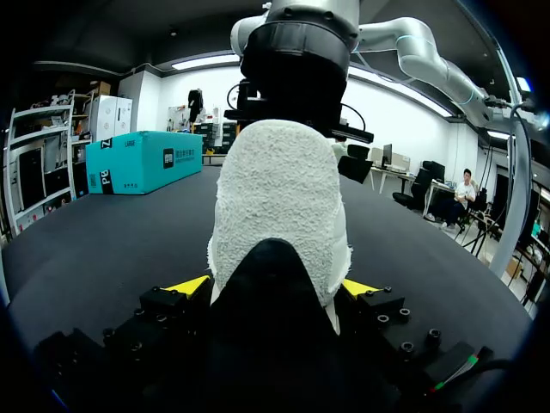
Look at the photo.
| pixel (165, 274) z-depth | 140mm |
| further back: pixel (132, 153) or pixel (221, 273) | pixel (132, 153) |
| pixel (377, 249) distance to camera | 208mm |
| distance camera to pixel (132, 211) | 265mm |
